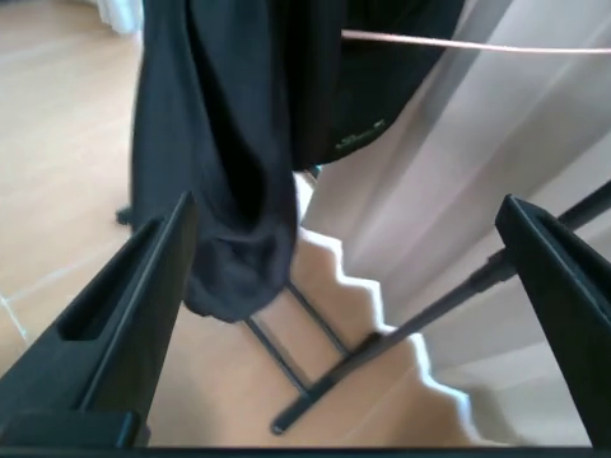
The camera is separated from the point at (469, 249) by 82.0 centimetres.
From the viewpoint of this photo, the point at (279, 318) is 122.8 centimetres away.
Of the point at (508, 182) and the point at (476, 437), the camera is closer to the point at (508, 182).
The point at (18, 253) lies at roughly 117.0 centimetres from the camera.
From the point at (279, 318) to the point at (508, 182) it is 76.3 centimetres.
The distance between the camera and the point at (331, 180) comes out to 108.0 centimetres.
